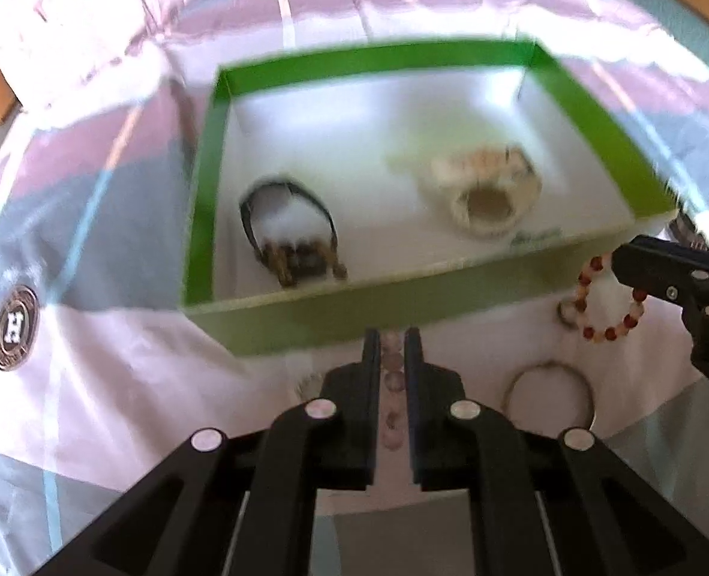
Ranking the spot at pixel <645, 289> and the spot at pixel <213, 54> by depth, the farther comes out as the spot at pixel <213, 54>.
Along the camera's viewing axis, the spot at pixel <103, 123> is 34.1 cm out.
The segment joining the spot at pixel <562, 468> and the spot at pixel <167, 146> has a length of 36.6 cm.
In this image, the depth of the spot at pixel <628, 438> is roughly 16.9 cm.
The spot at pixel <167, 146> has a depth from the camera of 29.9 cm.
